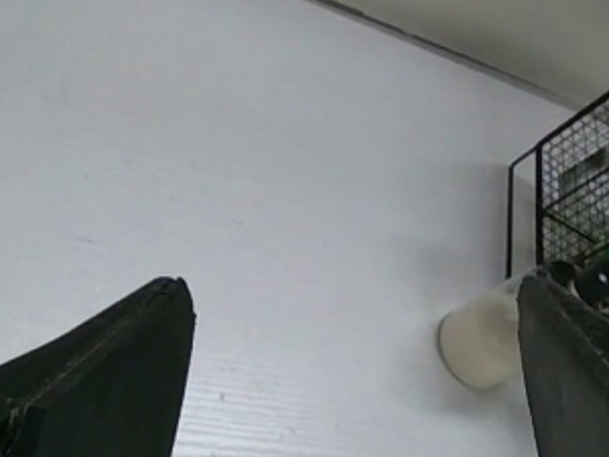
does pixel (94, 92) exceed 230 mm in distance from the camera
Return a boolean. true
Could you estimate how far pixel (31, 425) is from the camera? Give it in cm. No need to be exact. 9 cm
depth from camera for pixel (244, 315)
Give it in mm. 513 mm
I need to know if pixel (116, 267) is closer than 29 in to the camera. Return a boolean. true
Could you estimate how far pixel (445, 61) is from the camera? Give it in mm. 764 mm
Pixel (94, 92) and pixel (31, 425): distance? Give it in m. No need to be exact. 0.47 m
